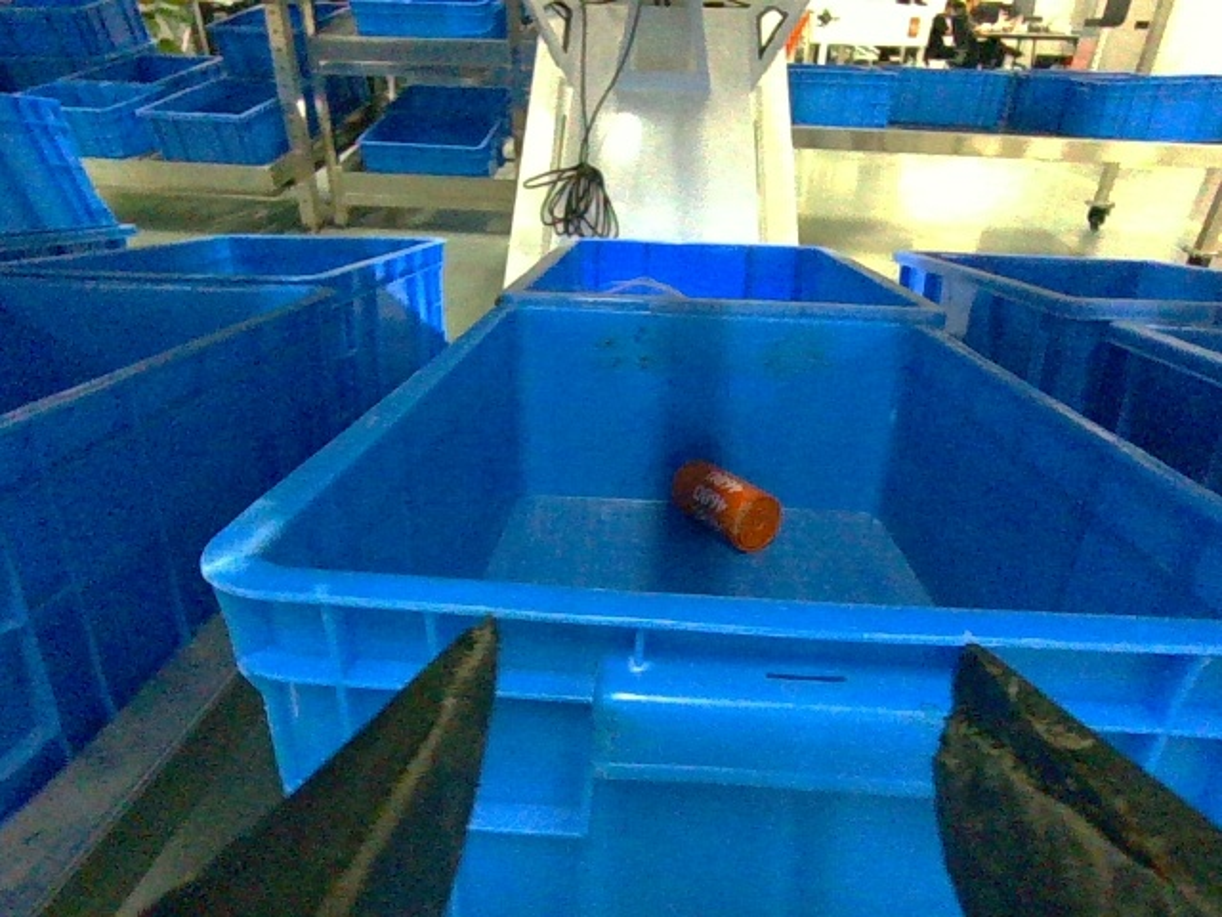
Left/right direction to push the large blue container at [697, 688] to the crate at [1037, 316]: right.
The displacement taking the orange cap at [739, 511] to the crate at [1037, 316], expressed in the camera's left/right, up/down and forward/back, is 26.8 cm to the right, 15.9 cm up and 10.7 cm forward.
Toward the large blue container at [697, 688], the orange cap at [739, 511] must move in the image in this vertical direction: down.
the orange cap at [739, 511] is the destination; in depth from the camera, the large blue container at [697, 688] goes farther
